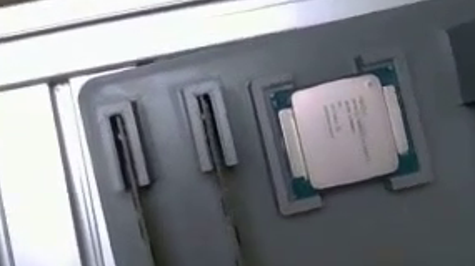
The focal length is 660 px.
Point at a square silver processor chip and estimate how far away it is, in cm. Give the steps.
Pixel: (342, 122)
Edges: (285, 145), (400, 119)
Apparent size = sqrt((400 - 285)^2 + (145 - 119)^2) = 118 px
Actual size ≈ 4.8 cm
Distance = focal length * actual size / apparent size = 660 * 4.8 / 118 = 26.8 cm
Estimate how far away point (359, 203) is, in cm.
27.8
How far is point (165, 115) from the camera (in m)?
0.281
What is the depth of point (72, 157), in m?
0.297
